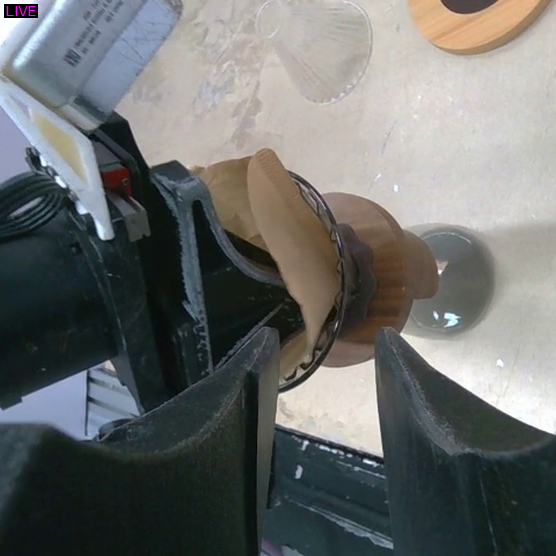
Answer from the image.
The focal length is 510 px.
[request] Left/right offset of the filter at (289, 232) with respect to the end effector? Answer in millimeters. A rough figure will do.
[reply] Left: 15 mm.
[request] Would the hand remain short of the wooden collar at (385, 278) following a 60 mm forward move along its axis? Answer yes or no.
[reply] Yes.
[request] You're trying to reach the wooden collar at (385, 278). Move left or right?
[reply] Right.
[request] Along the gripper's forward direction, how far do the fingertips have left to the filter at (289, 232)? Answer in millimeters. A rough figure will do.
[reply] 60 mm.
